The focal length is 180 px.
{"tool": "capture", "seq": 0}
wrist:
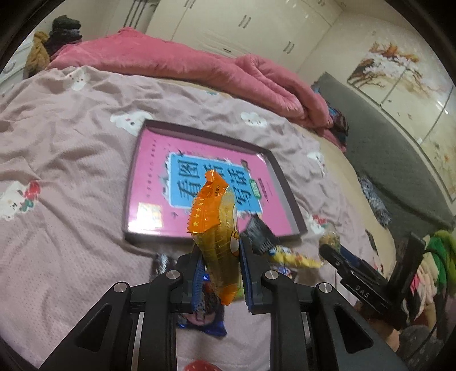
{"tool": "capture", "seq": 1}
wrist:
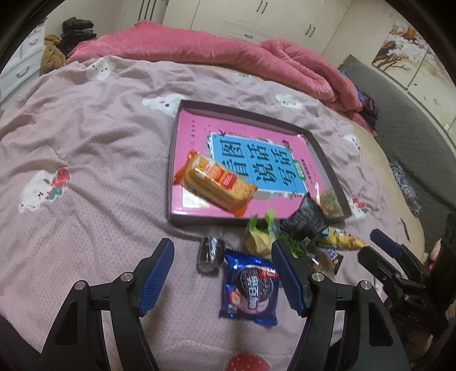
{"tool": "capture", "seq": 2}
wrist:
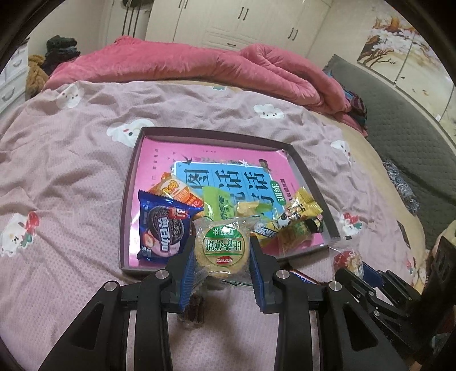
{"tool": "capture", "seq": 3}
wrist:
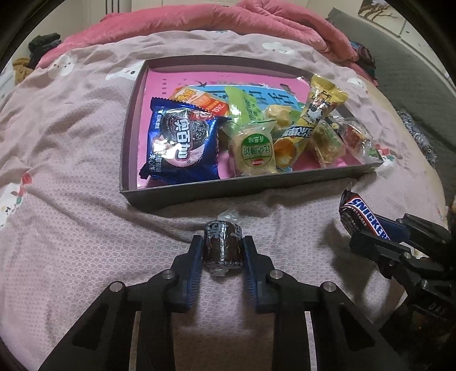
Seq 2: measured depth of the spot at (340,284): 6.2cm
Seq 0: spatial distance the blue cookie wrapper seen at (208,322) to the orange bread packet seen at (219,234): 12.7cm
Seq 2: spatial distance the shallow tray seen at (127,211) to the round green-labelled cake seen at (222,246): 13.9cm
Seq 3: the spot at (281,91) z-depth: 23.5cm
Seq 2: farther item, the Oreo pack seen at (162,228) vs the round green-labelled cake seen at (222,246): the Oreo pack
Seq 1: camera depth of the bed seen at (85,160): 18.8cm
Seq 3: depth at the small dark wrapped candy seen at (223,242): 10.8cm
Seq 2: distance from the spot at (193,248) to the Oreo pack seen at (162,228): 7.5cm
